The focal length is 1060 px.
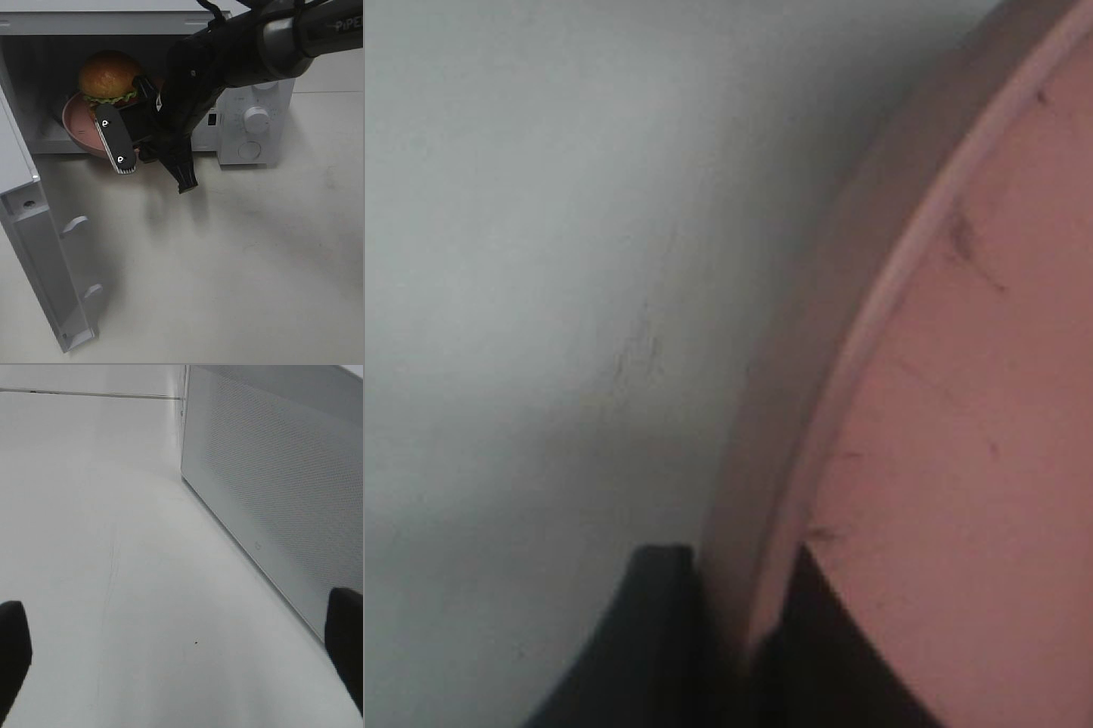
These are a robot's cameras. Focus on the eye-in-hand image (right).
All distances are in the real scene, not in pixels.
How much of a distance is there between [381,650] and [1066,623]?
107mm

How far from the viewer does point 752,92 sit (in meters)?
0.190

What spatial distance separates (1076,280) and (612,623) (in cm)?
8.0

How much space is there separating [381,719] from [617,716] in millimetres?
111

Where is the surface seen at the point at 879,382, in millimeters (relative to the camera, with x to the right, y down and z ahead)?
(18, 2, 127)

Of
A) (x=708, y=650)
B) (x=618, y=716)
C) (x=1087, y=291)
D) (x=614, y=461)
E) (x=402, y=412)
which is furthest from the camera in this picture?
(x=614, y=461)

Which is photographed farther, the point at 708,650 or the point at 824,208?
the point at 824,208

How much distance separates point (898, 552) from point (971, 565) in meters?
0.014

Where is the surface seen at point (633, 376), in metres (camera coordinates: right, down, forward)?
(-0.017, 0.002, 0.189)

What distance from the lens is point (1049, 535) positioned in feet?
0.494

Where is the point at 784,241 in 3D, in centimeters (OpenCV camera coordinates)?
(1.1, -2.4, 20.2)

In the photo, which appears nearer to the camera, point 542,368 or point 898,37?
point 542,368

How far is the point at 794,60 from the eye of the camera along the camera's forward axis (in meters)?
0.193

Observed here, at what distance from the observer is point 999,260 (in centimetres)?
13.3

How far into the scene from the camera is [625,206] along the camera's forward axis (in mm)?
180

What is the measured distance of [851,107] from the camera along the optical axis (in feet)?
0.667

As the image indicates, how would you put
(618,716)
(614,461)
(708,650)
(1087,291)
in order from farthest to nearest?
(614,461) → (1087,291) → (708,650) → (618,716)

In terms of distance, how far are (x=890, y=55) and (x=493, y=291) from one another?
9.1 centimetres

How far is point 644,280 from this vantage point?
7.31 inches

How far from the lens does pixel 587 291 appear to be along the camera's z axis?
0.180 metres

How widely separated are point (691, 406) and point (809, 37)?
2.81 inches

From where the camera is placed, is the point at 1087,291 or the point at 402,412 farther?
the point at 402,412

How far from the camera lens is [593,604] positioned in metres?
0.195
